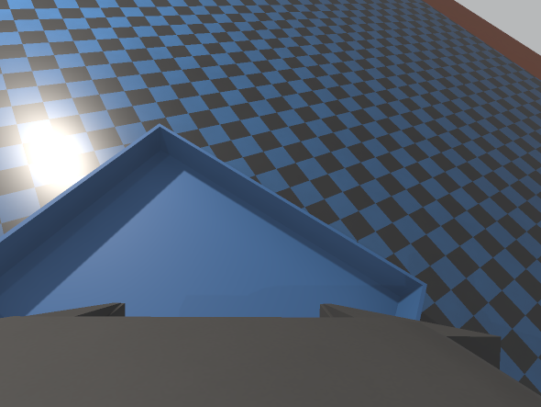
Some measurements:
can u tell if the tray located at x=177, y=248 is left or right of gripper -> left
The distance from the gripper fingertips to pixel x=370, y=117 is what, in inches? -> ~13.9 inches
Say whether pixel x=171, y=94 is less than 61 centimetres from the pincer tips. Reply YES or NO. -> YES
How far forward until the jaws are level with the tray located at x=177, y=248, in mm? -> ~74 millimetres
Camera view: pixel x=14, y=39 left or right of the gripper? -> left
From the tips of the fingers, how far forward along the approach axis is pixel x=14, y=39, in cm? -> ~18.8 centimetres
